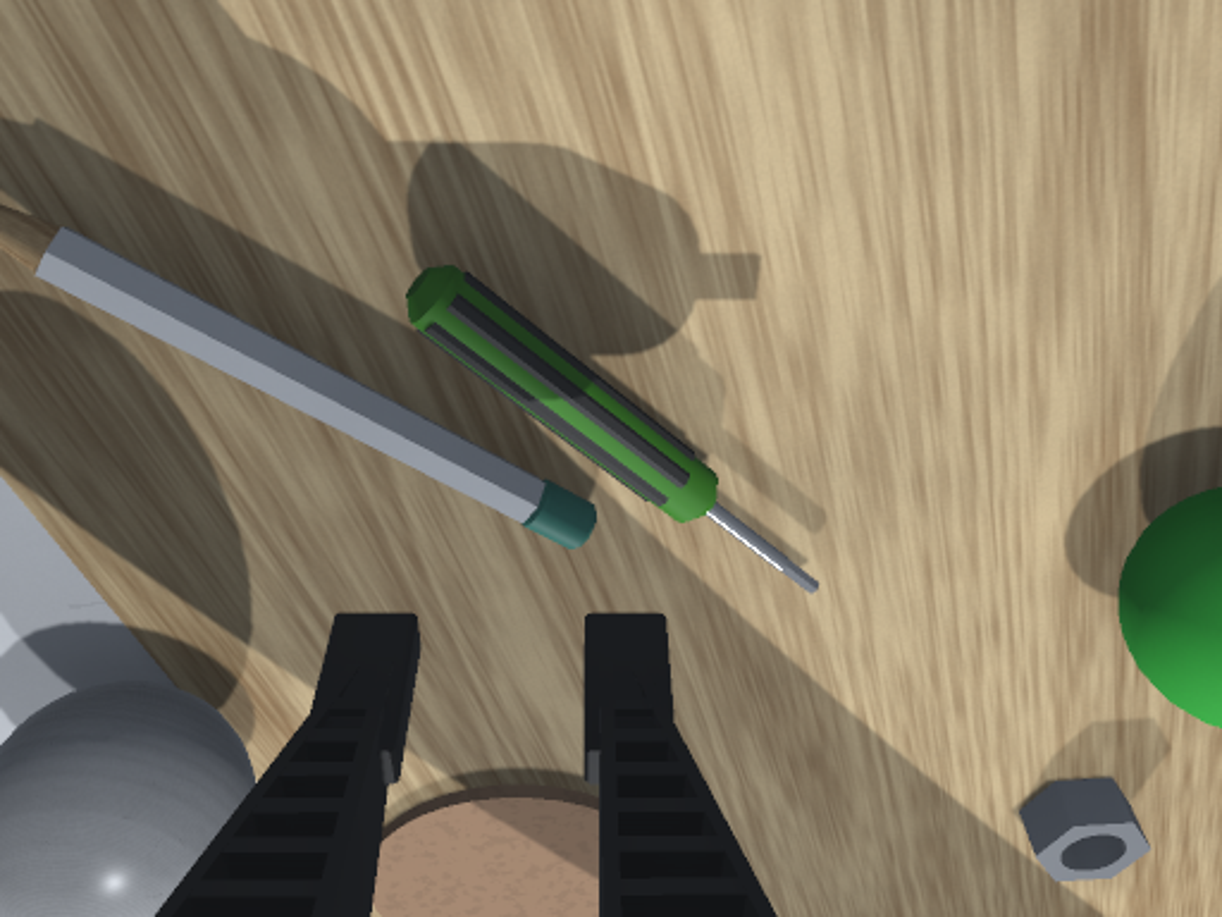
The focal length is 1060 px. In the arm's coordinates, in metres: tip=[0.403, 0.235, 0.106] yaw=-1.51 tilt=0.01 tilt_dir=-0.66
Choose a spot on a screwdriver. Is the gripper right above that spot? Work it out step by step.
Screwdriver: at (574, 402)
Spot straight below the gripper: (522, 374)
Error right in the picture ≈ 0.010 m
Error up in the picture ≈ -0.006 m
Picture right, in the arm's axes = (cos(yaw), sin(yaw)) = (cos(-1.51), sin(-1.51)) = (0.061, -0.998)
Picture up, in the arm's axes = (-sin(yaw), cos(yaw)) = (0.998, 0.061)
Move = error right × picture right + error up × picture up = 0.010 × (0.061, -0.998) + (-0.006) × (0.998, 0.061) = (-0.005, -0.010) m
Target = tip + move = (0.403, 0.235) + (-0.005, -0.010) = (0.398, 0.225) m
Distance to move = √((-0.005)² + (-0.010)²) = 0.011 m
Lined up (within 0.02 m)? 0.011 < 0.02, so yes
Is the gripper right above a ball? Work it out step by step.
Ball: at (113, 798)
Spot straight below the gripper: (522, 374)
Error right in the picture ≈ -0.079 m
Error up in the picture ≈ -0.080 m
Picture right, in the arm's axes = (cos(yaw), sin(yaw)) = (cos(-1.51), sin(-1.51)) = (0.061, -0.998)
Picture up, in the arm's axes = (-sin(yaw), cos(yaw)) = (0.998, 0.061)
Move = error right × picture right + error up × picture up = -0.079 × (0.061, -0.998) + (-0.080) × (0.998, 0.061) = (-0.085, 0.074) m
Target = tip + move = (0.403, 0.235) + (-0.085, 0.074) = (0.318, 0.309) m
Distance to move = √((-0.085)² + 0.074²) = 0.113 m
Lined up (within 0.02 m)? 0.113 ≥ 0.02, so no
